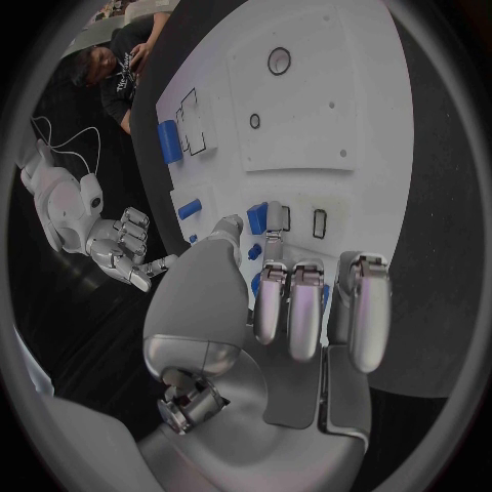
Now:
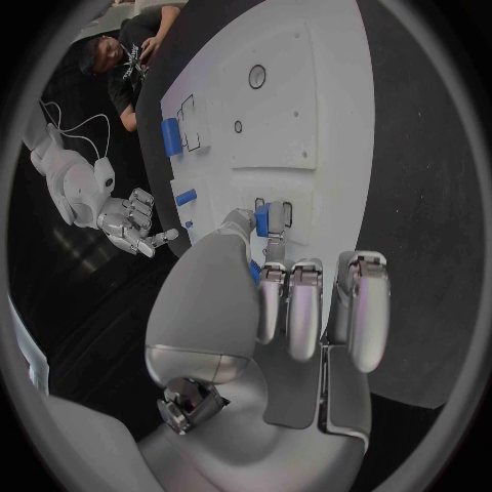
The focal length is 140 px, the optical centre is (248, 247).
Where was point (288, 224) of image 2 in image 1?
[320, 236]
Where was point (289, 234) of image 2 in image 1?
[321, 246]
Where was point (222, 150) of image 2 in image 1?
[233, 151]
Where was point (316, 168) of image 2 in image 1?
[354, 169]
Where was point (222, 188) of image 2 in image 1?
[234, 195]
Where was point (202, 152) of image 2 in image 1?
[207, 155]
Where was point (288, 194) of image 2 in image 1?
[320, 200]
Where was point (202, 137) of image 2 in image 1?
[208, 138]
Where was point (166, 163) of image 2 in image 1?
[164, 172]
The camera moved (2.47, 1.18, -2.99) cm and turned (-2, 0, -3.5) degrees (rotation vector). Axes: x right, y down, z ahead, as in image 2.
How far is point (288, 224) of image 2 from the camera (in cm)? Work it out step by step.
In image 1: (320, 236)
Lens distortion: too large to triangulate
Depth by eye: about 15.4 cm
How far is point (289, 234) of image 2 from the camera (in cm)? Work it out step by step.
In image 1: (321, 246)
Lens distortion: too large to triangulate
Depth by eye: about 15.8 cm
